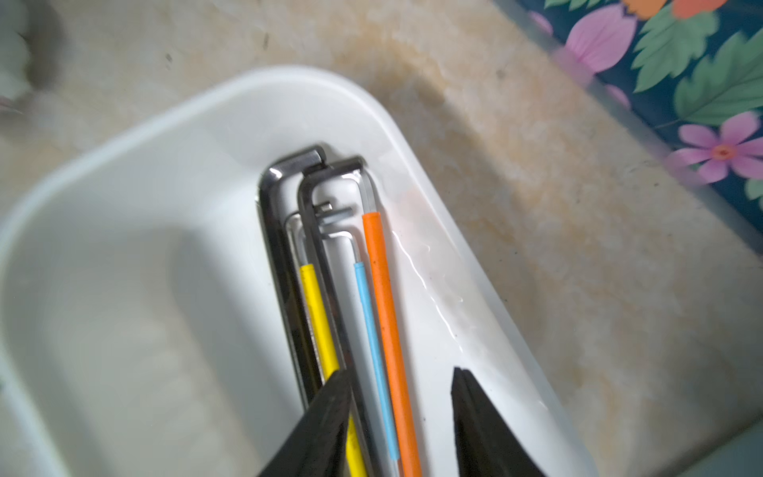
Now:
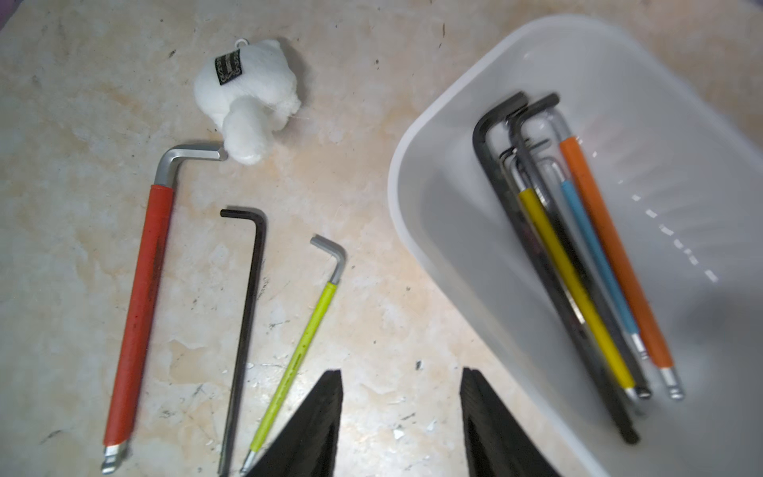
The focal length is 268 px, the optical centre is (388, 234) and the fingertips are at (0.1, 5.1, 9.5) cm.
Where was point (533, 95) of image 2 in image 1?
[340, 152]
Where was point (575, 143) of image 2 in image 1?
[376, 220]
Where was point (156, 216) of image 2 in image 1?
out of view
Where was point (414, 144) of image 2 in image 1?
[88, 186]
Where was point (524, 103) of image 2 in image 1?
[321, 159]
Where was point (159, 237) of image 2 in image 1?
out of view
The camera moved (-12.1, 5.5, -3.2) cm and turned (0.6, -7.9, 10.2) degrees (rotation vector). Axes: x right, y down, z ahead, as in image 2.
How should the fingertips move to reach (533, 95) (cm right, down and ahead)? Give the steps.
Match in image 1: (340, 152)
Lens distortion: small
Corrected for the turn = (340, 152) rotated by (-0.6, 7.9, -10.2) degrees = (364, 163)
Shift in x = 364 - 533 = -169 px
Pixels from centre = 364 - 388 = -24 px
Depth = (focal length × move right - pixels from centre × move ahead) / shift = (268 × (-12.1) - (-24) × (-3.2)) / (-169) = (-3242.8 - 76.8) / (-169) = -3319.6 / (-169) = 19.6 cm
Right of the camera ≈ 10.6 cm
Down from the camera ≈ -9.5 cm
Offset = (right, down, depth) - fingertips = (10.6, -9.5, 19.6) - (0.1, 5.1, 9.5) = (10.5, -14.6, 10.1) cm
Between the fingers? no
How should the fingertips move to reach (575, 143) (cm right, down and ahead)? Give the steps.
Match in image 1: (376, 220)
Lens distortion: small
Corrected for the turn = (376, 220) rotated by (-0.6, 7.9, -10.2) degrees = (411, 222)
Shift in x = 411 - 575 = -164 px
Pixels from centre = 411 - 388 = 23 px
Depth = (focal length × move right - pixels from centre × move ahead) / shift = (268 × (-12.1) - 23 × (-3.2)) / (-164) = (-3242.8 - (-73.6)) / (-164) = -3169.2 / (-164) = 19.3 cm
Right of the camera ≈ 13.4 cm
Down from the camera ≈ -6.1 cm
Offset = (right, down, depth) - fingertips = (13.4, -6.1, 19.3) - (0.1, 5.1, 9.5) = (13.3, -11.2, 9.8) cm
Between the fingers? no
